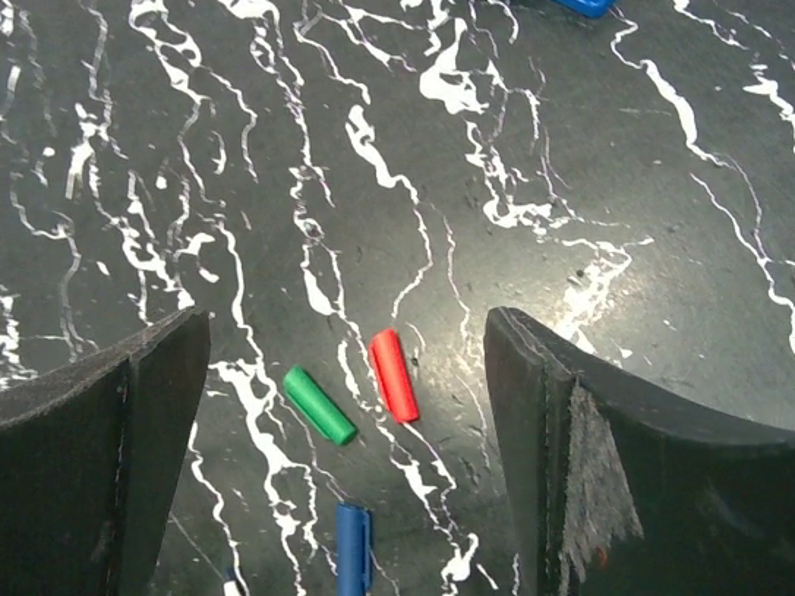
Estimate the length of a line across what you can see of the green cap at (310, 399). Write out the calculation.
Actual span ≈ 4.3 cm
Opposite edges: (287, 374), (348, 441)
Span in the image = sqrt((348 - 287)^2 + (441 - 374)^2) = 91 px
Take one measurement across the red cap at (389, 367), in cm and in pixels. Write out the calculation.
Actual span ≈ 4.2 cm
Opposite edges: (380, 332), (405, 422)
Span in the image = sqrt((405 - 380)^2 + (422 - 332)^2) = 93 px
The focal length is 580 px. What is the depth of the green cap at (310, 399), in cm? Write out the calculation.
Depth = focal length * actual span / span in the image = 580 * 4.3 / 91 = 27.4 cm
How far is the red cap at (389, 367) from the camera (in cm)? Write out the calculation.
Depth = focal length * actual span / span in the image = 580 * 4.2 / 93 = 26.2 cm
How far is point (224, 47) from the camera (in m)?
0.35
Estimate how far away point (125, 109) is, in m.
0.36
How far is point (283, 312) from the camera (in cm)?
29.6
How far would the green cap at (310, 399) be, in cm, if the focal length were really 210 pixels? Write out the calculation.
Depth = focal length * actual span / span in the image = 210 * 4.3 / 91 = 9.9 cm
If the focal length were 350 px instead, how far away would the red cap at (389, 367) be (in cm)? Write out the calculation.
Depth = focal length * actual span / span in the image = 350 * 4.2 / 93 = 15.8 cm
